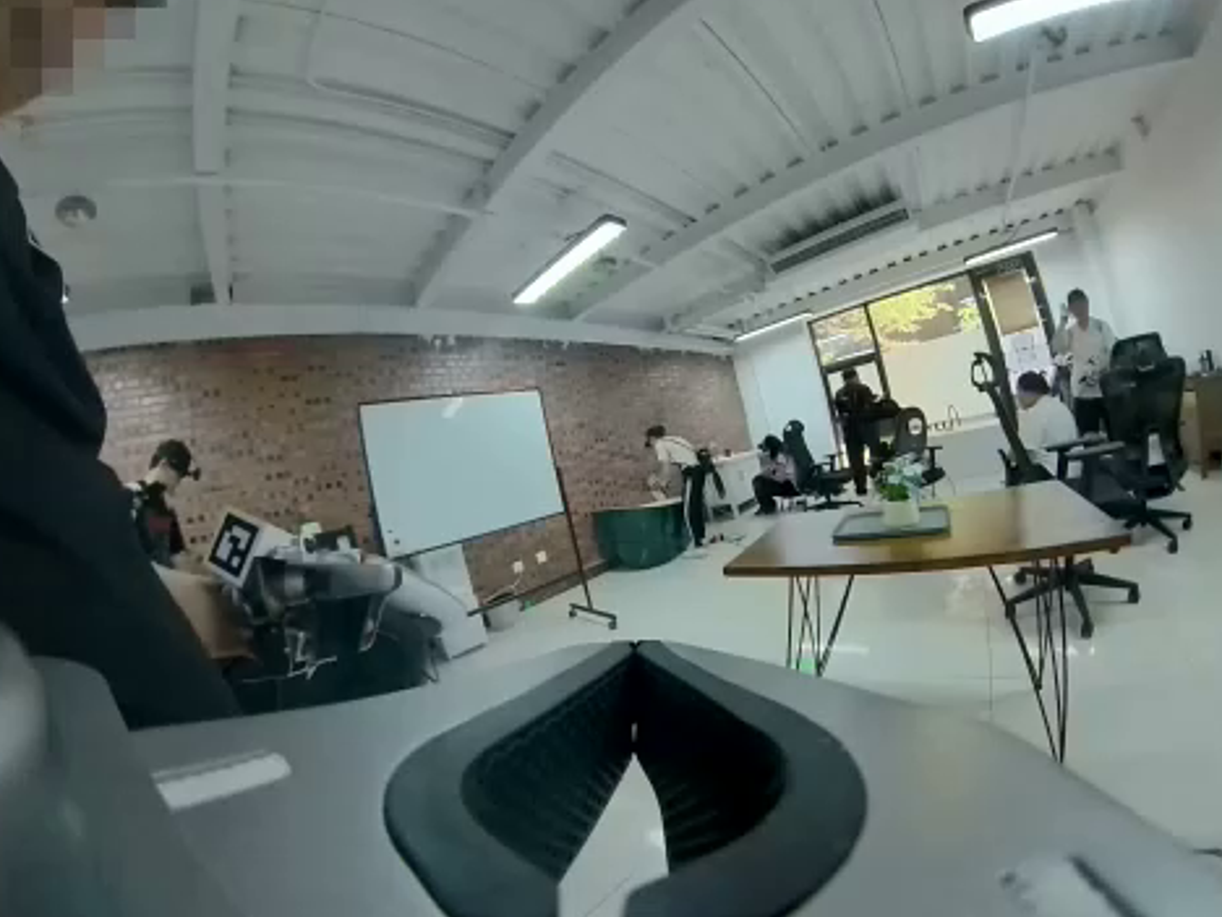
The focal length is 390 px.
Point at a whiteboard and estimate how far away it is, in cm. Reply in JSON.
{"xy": [458, 466], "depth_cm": 230.8}
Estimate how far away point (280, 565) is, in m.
0.280
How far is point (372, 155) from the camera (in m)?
1.578
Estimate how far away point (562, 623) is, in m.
2.843
